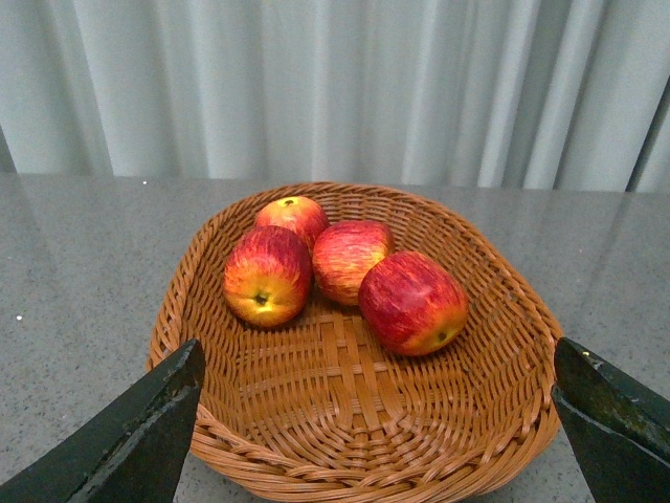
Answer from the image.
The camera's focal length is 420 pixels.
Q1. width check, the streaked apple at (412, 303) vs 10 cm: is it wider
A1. nope

